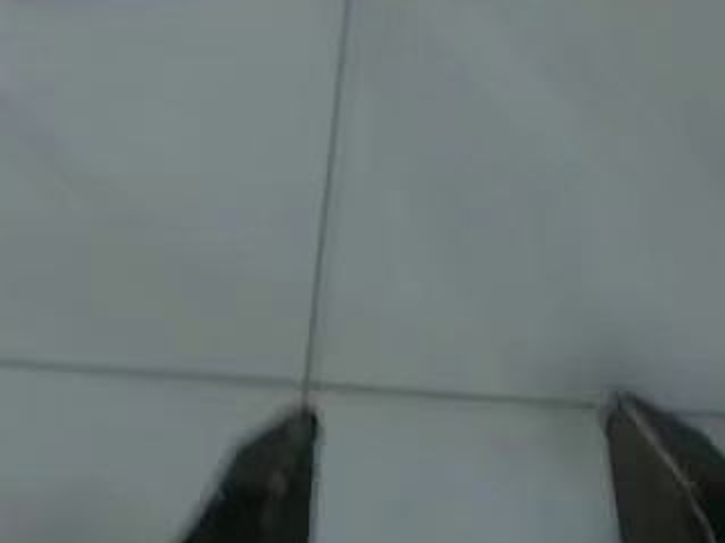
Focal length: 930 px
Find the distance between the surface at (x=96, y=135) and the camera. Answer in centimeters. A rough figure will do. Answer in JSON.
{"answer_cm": 86}
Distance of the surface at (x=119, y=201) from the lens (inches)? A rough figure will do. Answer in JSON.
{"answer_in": 33}
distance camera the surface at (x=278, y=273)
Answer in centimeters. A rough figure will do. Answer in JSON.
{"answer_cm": 79}
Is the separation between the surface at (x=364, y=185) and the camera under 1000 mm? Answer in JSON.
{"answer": true}
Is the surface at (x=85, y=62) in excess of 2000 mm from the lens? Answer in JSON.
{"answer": false}
